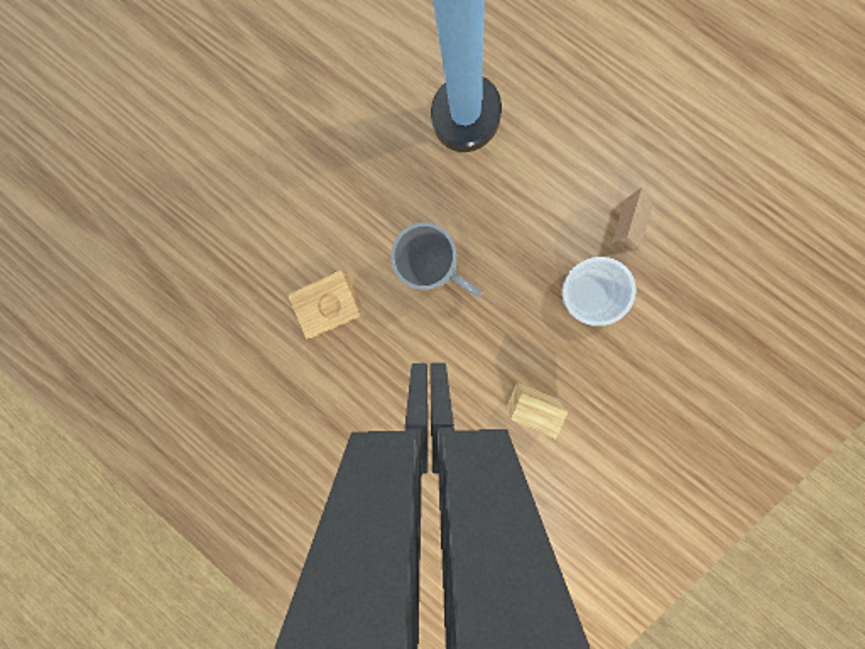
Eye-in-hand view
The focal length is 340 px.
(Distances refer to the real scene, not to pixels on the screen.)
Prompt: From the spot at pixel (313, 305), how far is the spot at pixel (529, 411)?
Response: 318 mm

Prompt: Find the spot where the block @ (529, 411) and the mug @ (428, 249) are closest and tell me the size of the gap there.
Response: 125 mm

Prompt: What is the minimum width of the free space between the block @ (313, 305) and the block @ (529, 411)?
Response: 231 mm

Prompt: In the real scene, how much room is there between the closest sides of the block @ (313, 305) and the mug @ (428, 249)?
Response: 85 mm

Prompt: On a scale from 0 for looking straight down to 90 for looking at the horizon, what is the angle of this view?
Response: 9°

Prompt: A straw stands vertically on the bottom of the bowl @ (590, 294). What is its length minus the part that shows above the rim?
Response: 36 mm

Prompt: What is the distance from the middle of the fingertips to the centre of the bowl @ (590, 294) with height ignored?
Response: 164 mm

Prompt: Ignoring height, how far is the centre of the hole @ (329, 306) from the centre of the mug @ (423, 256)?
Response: 154 mm

